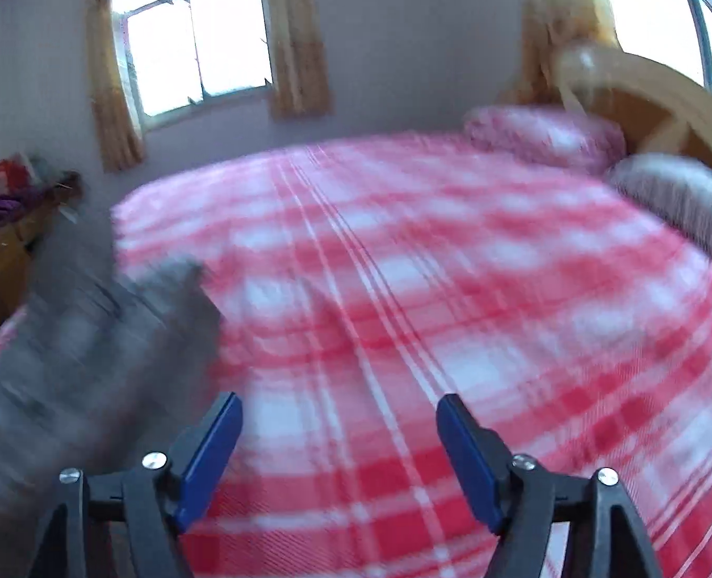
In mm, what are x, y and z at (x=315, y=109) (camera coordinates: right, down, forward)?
(-240, -1166, 1823)

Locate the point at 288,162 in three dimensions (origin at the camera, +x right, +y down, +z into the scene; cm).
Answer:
(-22.4, -44.2, 102.8)

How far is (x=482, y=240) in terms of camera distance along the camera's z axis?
16.82 inches

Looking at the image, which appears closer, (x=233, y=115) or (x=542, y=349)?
(x=542, y=349)

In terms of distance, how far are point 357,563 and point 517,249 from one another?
16.06 inches

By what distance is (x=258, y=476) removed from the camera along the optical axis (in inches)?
6.95

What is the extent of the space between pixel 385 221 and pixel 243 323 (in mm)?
284

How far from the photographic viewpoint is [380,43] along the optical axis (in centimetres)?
169.7

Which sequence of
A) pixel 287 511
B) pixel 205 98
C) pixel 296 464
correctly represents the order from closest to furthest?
pixel 287 511
pixel 296 464
pixel 205 98

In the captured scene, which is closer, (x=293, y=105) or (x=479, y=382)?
(x=479, y=382)

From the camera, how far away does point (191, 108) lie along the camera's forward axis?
1.701 meters

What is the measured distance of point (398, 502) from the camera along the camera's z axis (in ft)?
0.518

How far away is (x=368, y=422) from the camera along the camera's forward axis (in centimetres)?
21.1

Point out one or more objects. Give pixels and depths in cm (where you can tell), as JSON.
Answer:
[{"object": "grey bolster", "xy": [697, 208]}, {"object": "wooden headboard", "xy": [660, 108]}, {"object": "grey garment", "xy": [78, 375]}, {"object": "pink pillow", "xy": [545, 134], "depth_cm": 82.7}, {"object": "bed", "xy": [450, 297], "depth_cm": 32.4}]

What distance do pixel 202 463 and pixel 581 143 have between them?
47.90 inches

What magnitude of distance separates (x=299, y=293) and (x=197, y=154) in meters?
2.064

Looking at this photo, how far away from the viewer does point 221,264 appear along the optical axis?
0.430m

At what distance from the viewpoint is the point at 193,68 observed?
160.5 cm
